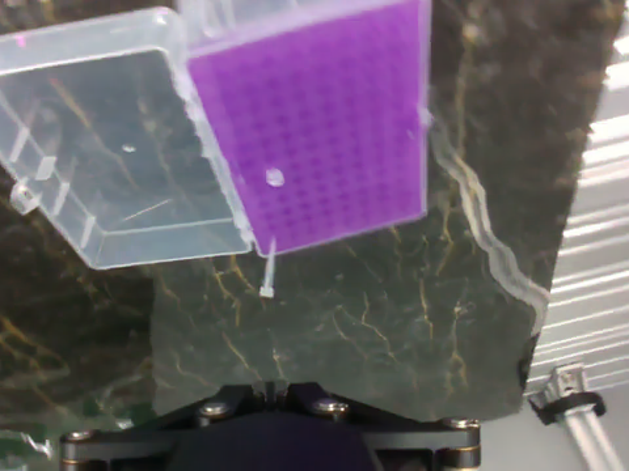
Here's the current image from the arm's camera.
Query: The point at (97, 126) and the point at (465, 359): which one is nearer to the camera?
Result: The point at (97, 126)
